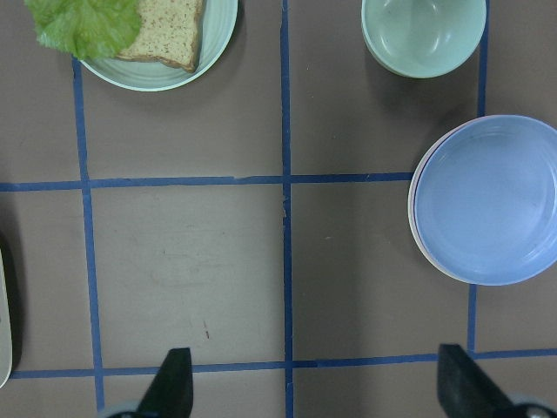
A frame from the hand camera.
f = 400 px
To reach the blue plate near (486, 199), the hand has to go right.
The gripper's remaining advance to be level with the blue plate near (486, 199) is thirty-five centimetres.
